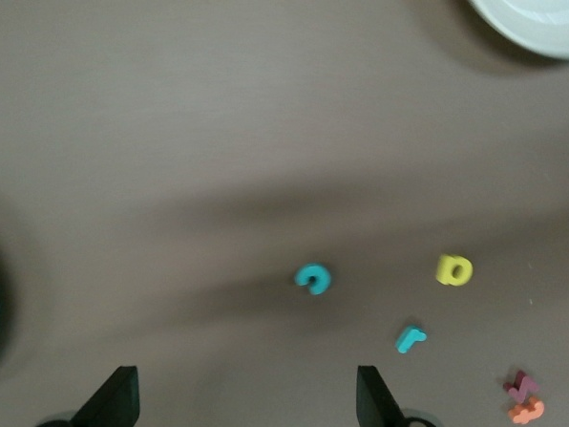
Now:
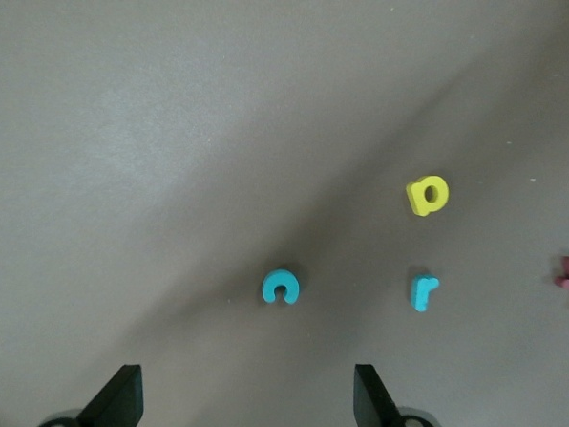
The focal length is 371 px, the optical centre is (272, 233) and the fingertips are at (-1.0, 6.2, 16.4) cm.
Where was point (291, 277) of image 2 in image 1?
[326, 274]
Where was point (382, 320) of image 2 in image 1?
[369, 344]
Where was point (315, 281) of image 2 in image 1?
[340, 287]
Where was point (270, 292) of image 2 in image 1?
[303, 278]
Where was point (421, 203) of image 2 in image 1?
[446, 274]
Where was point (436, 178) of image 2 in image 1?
[467, 262]
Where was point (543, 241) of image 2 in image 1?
[514, 350]
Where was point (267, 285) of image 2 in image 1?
[306, 271]
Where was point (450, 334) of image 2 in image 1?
[410, 382]
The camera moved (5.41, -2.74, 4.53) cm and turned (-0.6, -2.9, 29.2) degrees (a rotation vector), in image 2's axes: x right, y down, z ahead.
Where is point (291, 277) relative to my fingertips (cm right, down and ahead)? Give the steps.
In image 1: (326, 274)
Lens distortion: small
Corrected for the turn = (326, 274) rotated by (0.6, 2.9, -29.2) degrees = (357, 234)
Parallax in x = 357 − 291 = 66 px
Pixels from centre = 357 − 272 = 85 px
Depth = (focal length × move right − pixels from centre × move ahead) / parallax = (371 × 5.41 − 85 × 4.53) / 66 = (2007.11 − 385.05) / 66 = 1622.06 / 66 = 24.6 cm
Right of the camera = (x − centre x) × depth / focal length = (291 − 272) × 24.6 / 371 = 1.3 cm
Down from the camera = (y − centre y) × depth / focal length = (277 − 233) × 24.6 / 371 = 2.9 cm
From the fingertips = (right, down, depth) − fingertips = (1.3, 2.9, 24.6) − (-1.0, 6.2, 16.4) = (2.3, -3.3, 8.2) cm
Is that point where the fingertips would close? no
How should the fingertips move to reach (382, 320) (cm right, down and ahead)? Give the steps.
In image 1: (369, 344)
Lens distortion: small
Corrected for the turn = (369, 344) rotated by (0.6, 2.9, -29.2) degrees = (430, 275)
Parallax in x = 430 − 382 = 48 px
Pixels from centre = 430 − 272 = 158 px
Depth = (focal length × move right − pixels from centre × move ahead) / parallax = (371 × 5.41 − 158 × 4.53) / 48 = (2007.11 − 715.74) / 48 = 1291.37 / 48 = 26.9 cm
Right of the camera = (x − centre x) × depth / focal length = (382 − 272) × 26.9 / 371 = 8.0 cm
Down from the camera = (y − centre y) × depth / focal length = (320 − 233) × 26.9 / 371 = 6.3 cm
From the fingertips = (right, down, depth) − fingertips = (8.0, 6.3, 26.9) − (-1.0, 6.2, 16.4) = (9.0, 0.1, 10.5) cm
Is that point where the fingertips would close? no
